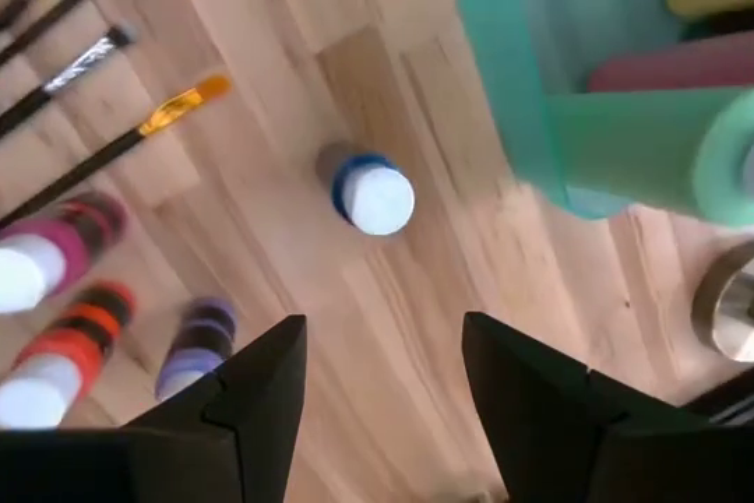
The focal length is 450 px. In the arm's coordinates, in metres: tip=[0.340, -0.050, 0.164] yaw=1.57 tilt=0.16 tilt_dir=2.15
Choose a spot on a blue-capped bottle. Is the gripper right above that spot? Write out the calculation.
Blue-capped bottle: at (369, 194)
Going straight down, the gripper lands at: (329, 205)
Offset right in the picture ~ 0.007 m
Offset up in the picture ~ 0.021 m
Picture right, in the arm's axes = (cos(yaw), sin(yaw)) = (cos(1.57), sin(1.57)) = (0.001, 1.000)
Picture up, in the arm's axes = (-sin(yaw), cos(yaw)) = (-1.000, 0.001)
Move = offset right * picture right + offset up * picture up = 0.007 * (0.001, 1.000) + 0.021 * (-1.000, 0.001) = (-0.021, 0.007) m
Target = tip + move = (0.340, -0.050) + (-0.021, 0.007) = (0.319, -0.043) m
Distance to move = sqrt((-0.021)**2 + 0.007**2) = 0.022 m
Lined up (within 0.02 m)? 0.022 >= 0.02, so no
